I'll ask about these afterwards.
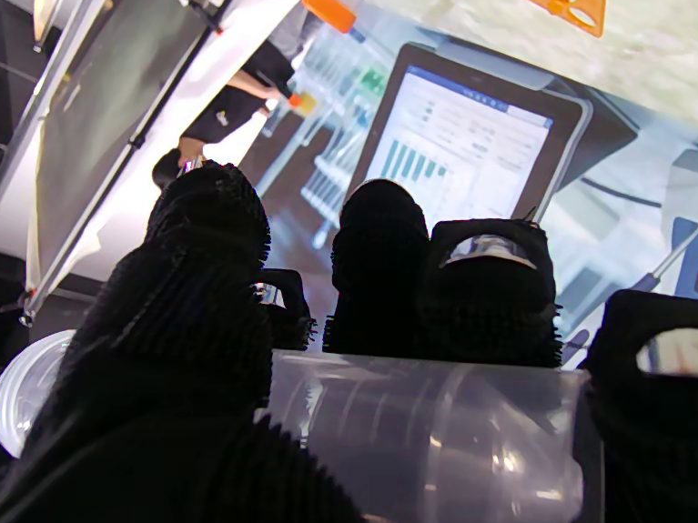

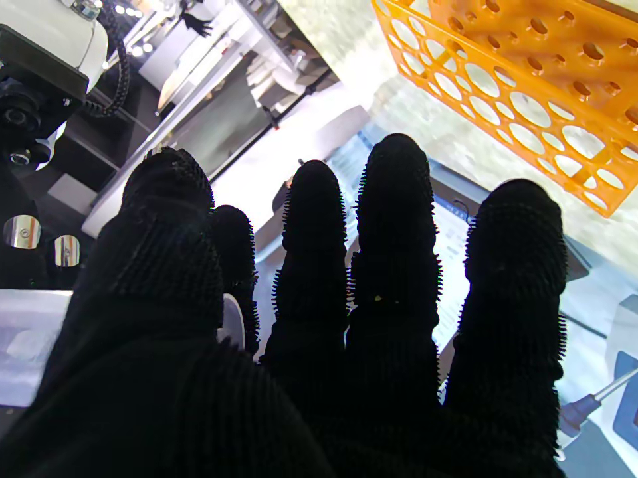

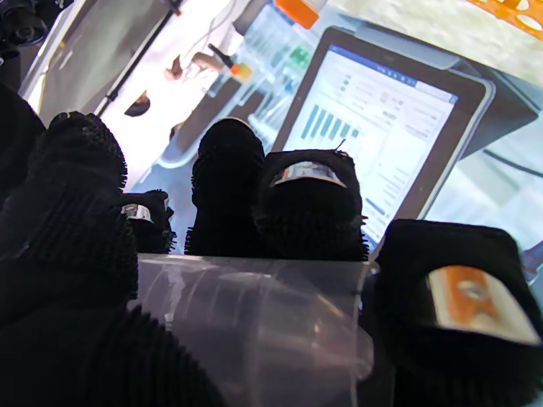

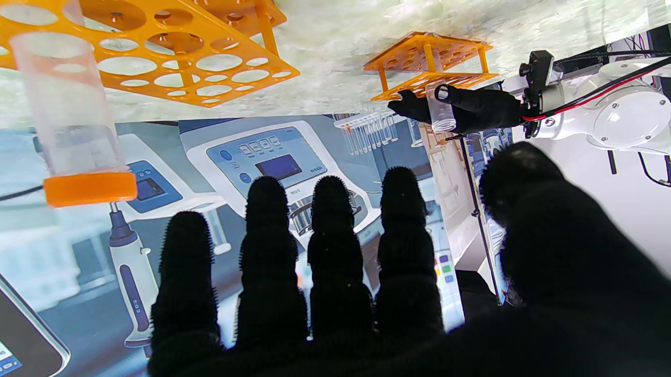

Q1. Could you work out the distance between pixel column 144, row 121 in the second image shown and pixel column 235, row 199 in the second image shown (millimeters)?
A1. Roughly 3443 mm

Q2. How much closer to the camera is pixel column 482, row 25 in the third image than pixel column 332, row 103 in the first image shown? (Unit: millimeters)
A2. 593 mm

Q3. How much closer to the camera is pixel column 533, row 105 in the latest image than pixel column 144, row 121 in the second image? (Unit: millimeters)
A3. 3759 mm

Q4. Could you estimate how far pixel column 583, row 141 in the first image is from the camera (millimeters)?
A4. Roughly 710 mm

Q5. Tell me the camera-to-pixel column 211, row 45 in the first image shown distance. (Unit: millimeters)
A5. Roughly 1443 mm

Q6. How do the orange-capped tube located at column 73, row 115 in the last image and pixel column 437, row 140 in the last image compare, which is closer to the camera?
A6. The orange-capped tube located at column 73, row 115 in the last image

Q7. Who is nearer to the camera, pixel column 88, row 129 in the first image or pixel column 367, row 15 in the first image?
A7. Pixel column 367, row 15 in the first image

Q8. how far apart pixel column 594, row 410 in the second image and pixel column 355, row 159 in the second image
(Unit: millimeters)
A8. Roughly 769 mm

